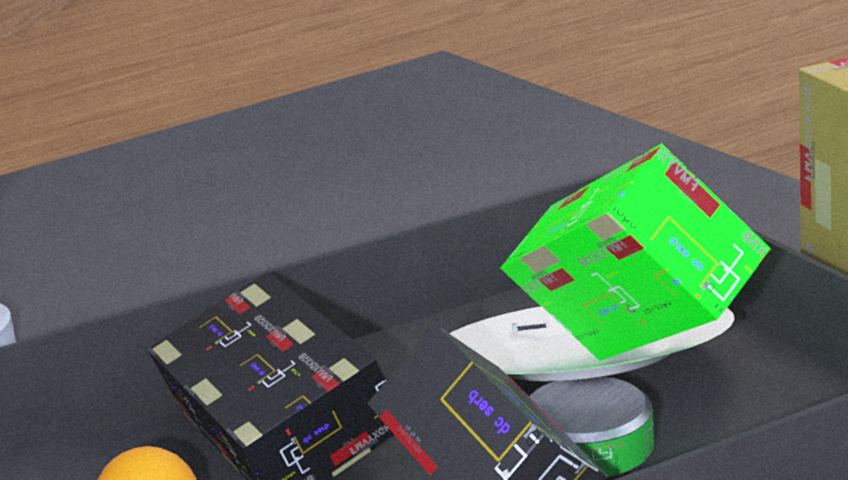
1. In terms of depth, which comes first from the camera: the can seen at 602,420 or point 528,176?
1. the can seen at 602,420 2. point 528,176
1
2. depth of the box seen at 473,418
1. 1067 mm 2. 4418 mm 3. 2171 mm
1
3. I need to know: is point 244,401 nearer the camera than point 28,314 is?
1. No 2. Yes
2
4. Point 568,413 — depth?
1. 260 mm 2. 552 mm 3. 122 mm 4. 1173 mm
4
5. Point 237,478 or point 302,183, which one's closer?
1. point 237,478 2. point 302,183
1
6. How much is the distance from the can seen at 602,420 to the box seen at 473,418?
1. 126 mm 2. 58 mm 3. 26 mm
1
7. Looking at this photo, what's the depth of point 237,390?
1. 652 mm 2. 1185 mm 3. 2153 mm
2
8. How much distance lies between point 237,478 and point 244,401, point to point?
1. 64 mm 2. 124 mm
1
